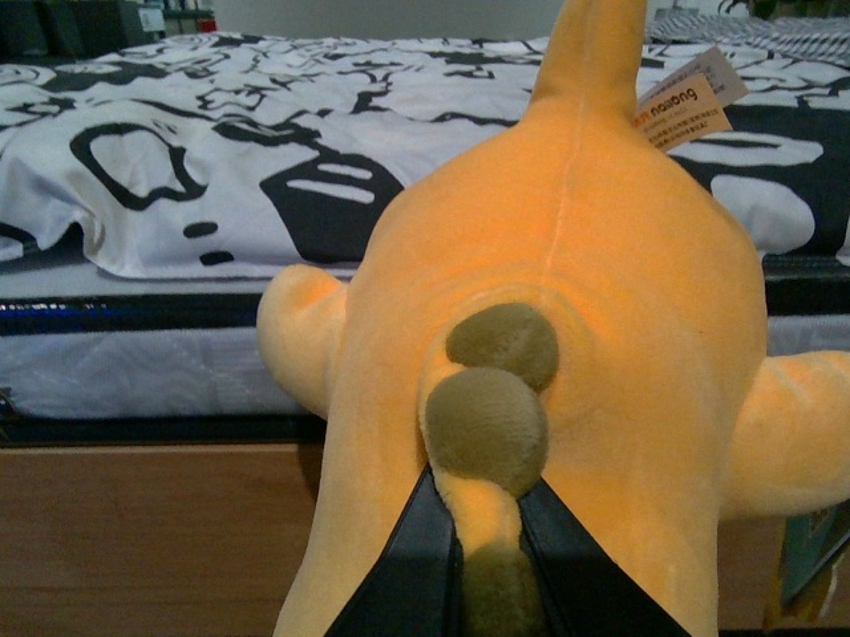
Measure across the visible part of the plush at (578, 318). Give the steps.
Real size ~ 17.8 cm
Opposite edges: (259, 318), (766, 318)
Size in the image = 766 - 259 = 507 px
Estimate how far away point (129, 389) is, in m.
0.259
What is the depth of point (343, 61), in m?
0.838
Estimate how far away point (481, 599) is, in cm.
7.0
